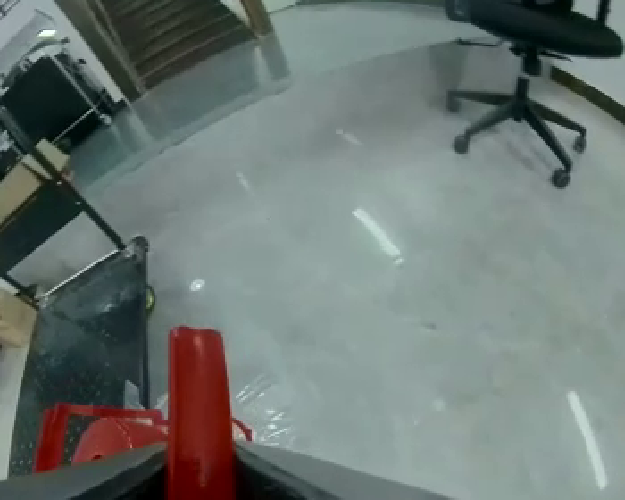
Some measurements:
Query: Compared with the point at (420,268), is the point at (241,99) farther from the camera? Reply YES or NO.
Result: YES
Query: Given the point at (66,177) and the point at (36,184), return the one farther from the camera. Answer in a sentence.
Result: In this photo, of the point at (66,177) and the point at (36,184), the more distant one is the point at (66,177).
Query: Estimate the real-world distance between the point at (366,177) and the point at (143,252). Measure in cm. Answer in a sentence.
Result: The distance separating the point at (366,177) and the point at (143,252) is roughly 84.6cm.
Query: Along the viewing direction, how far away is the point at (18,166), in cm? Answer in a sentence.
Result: The distance from the camera to the point at (18,166) is 81.5cm.
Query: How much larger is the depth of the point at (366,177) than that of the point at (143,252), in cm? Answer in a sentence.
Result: From the viewpoint, the point at (366,177) is farther than the point at (143,252) by approximately 24.8cm.
